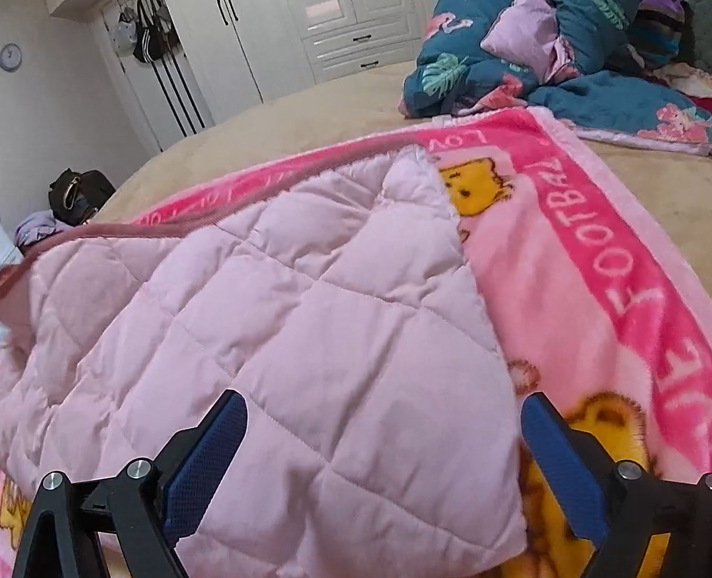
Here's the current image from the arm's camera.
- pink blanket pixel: x=632, y=301
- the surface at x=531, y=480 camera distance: 160 millimetres
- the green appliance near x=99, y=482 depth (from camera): no green appliance in view
